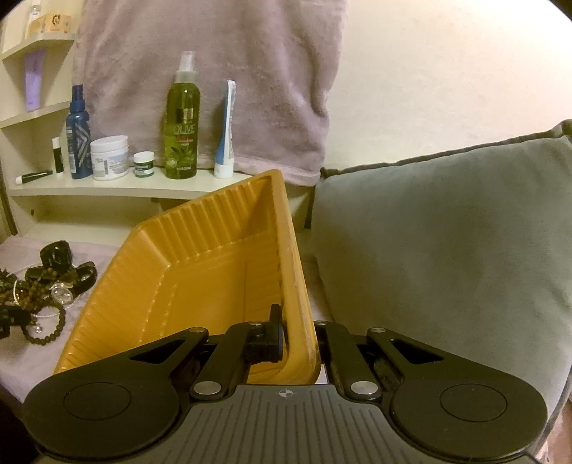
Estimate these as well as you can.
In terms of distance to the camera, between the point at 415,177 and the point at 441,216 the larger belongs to the point at 415,177.
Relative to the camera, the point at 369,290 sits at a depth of 9.6 inches.
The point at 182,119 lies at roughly 12.0 inches from the camera.
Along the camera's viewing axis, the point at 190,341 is 3.1 inches out.
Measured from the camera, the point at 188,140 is 12.7 inches away.
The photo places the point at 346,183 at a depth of 12.8 inches.
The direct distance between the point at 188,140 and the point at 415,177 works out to 11.0 inches.
